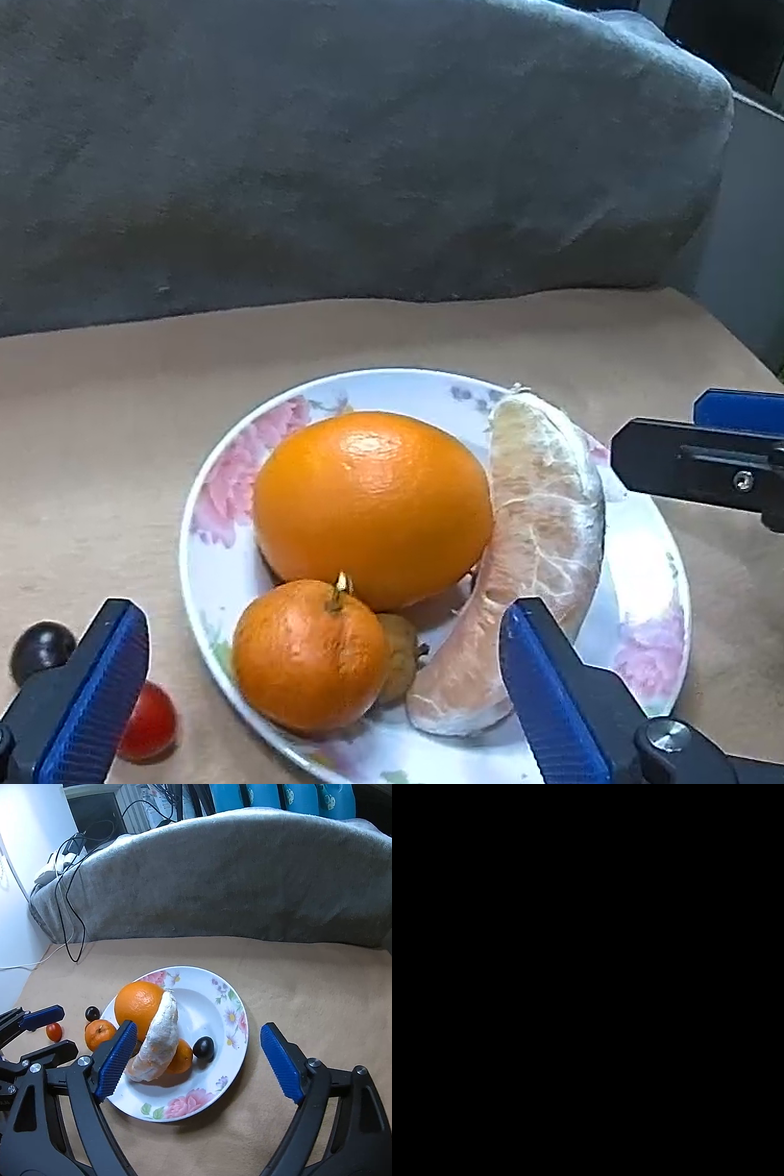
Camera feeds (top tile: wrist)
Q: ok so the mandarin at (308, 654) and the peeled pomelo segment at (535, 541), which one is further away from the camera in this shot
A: The peeled pomelo segment
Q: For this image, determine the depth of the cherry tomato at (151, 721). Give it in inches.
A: Around 6.4 inches
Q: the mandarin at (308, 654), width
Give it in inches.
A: Around 1.6 inches
